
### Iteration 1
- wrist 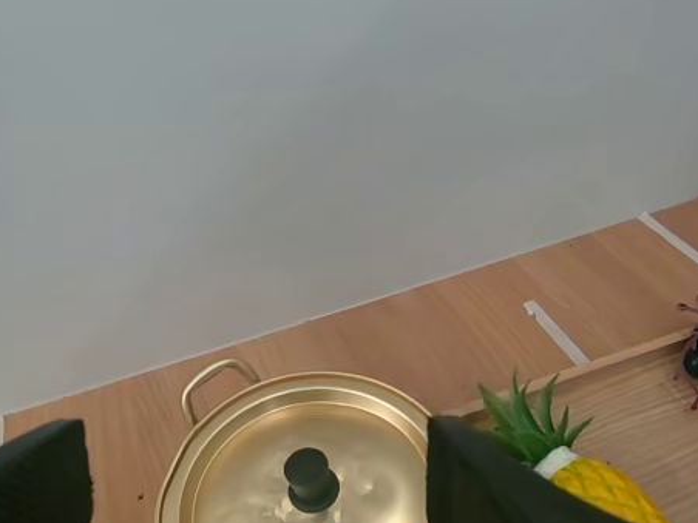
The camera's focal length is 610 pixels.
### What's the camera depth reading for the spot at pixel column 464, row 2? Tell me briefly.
40.3 cm, roughly.


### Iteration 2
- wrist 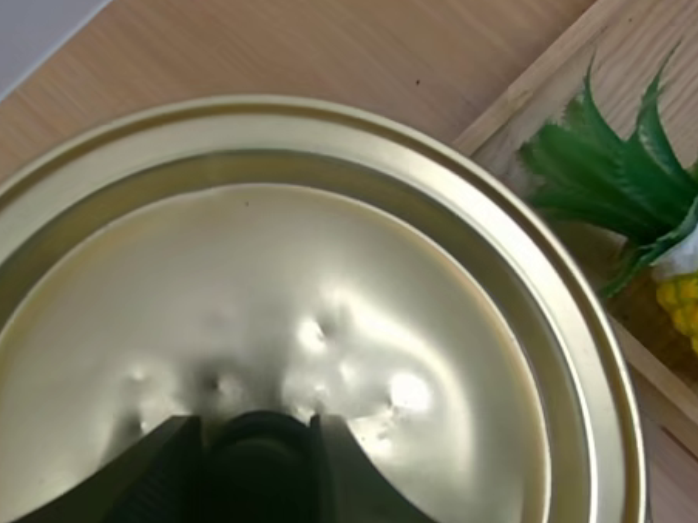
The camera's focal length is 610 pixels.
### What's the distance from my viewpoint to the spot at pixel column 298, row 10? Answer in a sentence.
The camera is 25.4 cm from the spot at pixel column 298, row 10.

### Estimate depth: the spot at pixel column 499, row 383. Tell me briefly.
Roughly 15.2 cm.

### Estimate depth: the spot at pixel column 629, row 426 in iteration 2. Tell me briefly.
Approximately 14.7 cm.

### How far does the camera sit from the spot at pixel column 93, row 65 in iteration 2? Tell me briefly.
24.5 cm, roughly.


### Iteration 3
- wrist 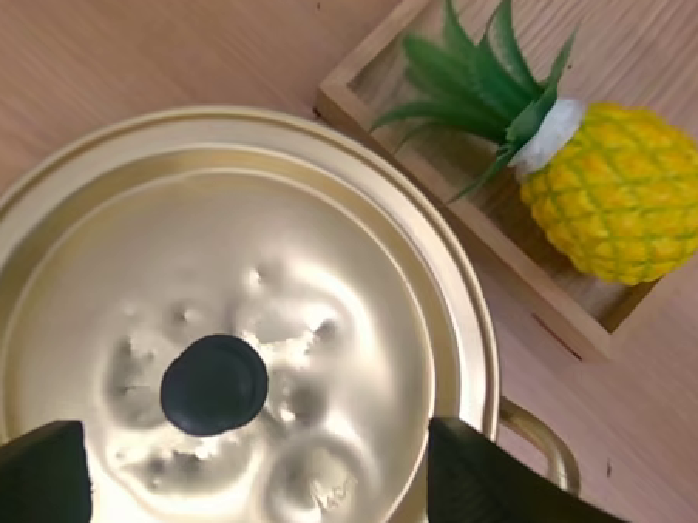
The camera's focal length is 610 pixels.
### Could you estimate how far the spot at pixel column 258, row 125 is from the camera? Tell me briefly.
Looks like 18.6 cm.


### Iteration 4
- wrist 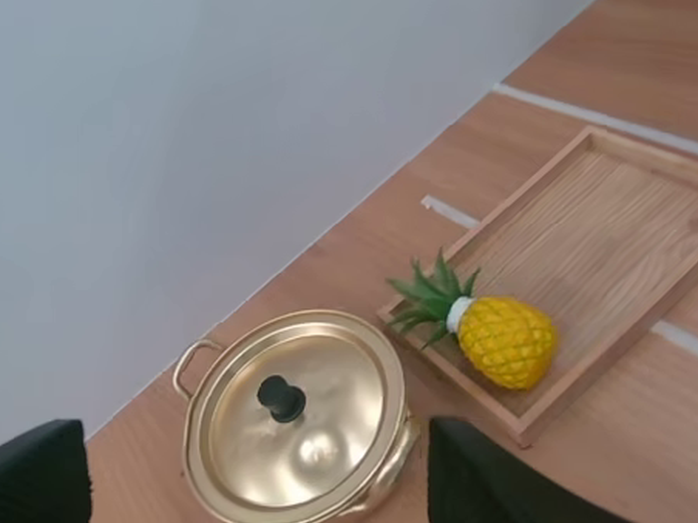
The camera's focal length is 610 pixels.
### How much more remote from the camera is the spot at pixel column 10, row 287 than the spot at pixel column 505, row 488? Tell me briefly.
Just about 38.2 cm.

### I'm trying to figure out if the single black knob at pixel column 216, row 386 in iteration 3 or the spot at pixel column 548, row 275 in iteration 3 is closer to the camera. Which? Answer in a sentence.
The single black knob at pixel column 216, row 386 in iteration 3 is closer to the camera.


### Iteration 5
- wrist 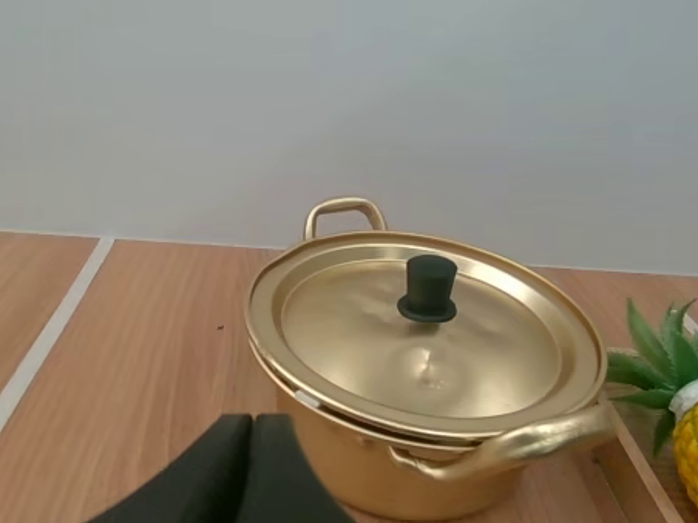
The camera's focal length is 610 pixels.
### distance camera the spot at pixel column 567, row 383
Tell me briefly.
26.0 cm.

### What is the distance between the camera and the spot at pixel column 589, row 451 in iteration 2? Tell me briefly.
14.7 cm from the camera.

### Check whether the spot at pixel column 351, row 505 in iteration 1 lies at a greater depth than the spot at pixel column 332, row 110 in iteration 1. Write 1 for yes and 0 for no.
0

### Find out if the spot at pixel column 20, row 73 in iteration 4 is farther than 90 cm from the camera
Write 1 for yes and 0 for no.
0

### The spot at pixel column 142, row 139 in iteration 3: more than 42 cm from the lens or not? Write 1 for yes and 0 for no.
0

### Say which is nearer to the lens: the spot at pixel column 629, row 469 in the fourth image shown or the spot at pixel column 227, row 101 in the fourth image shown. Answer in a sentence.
The nearer one is the spot at pixel column 629, row 469 in the fourth image shown.

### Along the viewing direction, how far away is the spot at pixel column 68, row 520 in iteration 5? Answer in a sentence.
It's roughly 25.2 cm from the lens.

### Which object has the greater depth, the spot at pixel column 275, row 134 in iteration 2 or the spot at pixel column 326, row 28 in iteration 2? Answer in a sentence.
The more distant is the spot at pixel column 326, row 28 in iteration 2.

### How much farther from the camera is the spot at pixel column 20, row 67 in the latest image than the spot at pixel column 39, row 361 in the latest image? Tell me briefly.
7.3 cm behind.

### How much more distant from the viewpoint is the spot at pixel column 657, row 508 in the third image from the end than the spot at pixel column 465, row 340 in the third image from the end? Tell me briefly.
About 7.5 cm.

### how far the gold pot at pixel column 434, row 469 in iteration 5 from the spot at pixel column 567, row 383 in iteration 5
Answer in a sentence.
They're about 7.4 cm apart.

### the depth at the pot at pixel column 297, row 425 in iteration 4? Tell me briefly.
Roughly 40.4 cm from the viewpoint.

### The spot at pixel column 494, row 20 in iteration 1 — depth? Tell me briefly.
Close to 41.9 cm.

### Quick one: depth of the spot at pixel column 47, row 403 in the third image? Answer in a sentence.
The camera is 17.3 cm from the spot at pixel column 47, row 403 in the third image.

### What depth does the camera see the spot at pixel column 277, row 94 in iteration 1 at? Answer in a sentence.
The depth is 40.3 cm.

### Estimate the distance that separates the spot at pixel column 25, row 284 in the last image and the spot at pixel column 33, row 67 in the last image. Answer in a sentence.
That's roughly 15.4 cm.

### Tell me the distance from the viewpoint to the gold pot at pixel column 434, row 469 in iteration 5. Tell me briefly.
Approximately 22.7 cm.

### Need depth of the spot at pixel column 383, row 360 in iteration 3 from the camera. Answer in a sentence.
The camera is 18.4 cm from the spot at pixel column 383, row 360 in iteration 3.

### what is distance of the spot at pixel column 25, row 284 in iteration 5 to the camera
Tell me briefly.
Looks like 41.2 cm.

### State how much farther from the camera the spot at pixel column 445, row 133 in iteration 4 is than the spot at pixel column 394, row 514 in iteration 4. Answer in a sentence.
The spot at pixel column 445, row 133 in iteration 4 sits 24.9 cm further back.

